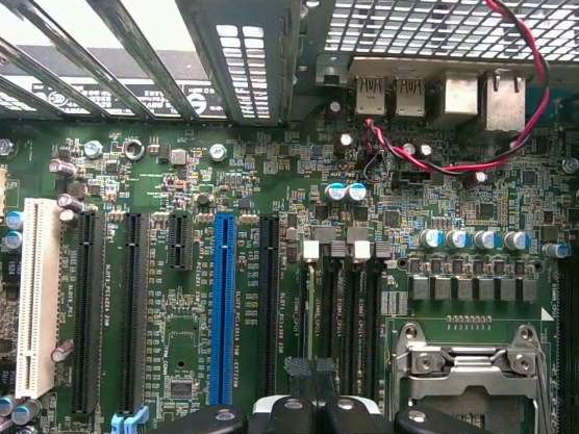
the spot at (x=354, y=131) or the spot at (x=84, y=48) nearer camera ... the spot at (x=84, y=48)
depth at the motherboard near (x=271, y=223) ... 7.3 in
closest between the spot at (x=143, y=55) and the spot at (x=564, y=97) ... the spot at (x=143, y=55)
